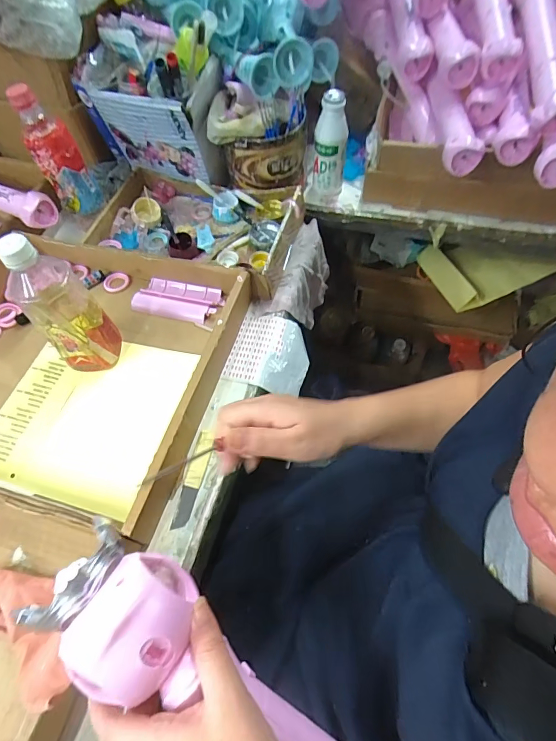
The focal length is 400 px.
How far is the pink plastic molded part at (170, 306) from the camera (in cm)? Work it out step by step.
Endpoints: (131, 300), (207, 316)
Physical size: about 11.0 cm
Apparent size = sqrt((207 - 131)^2 + (316 - 300)^2) = 78 px
Depth = focal length * physical size / apparent size = 400 * 11.0 / 78 = 56.4 cm
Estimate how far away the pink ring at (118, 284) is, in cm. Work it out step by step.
Endpoints: (102, 282), (130, 282)
Physical size: about 4.2 cm
Apparent size = 130 - 102 = 28 px
Depth = focal length * physical size / apparent size = 400 * 4.2 / 28 = 60.0 cm
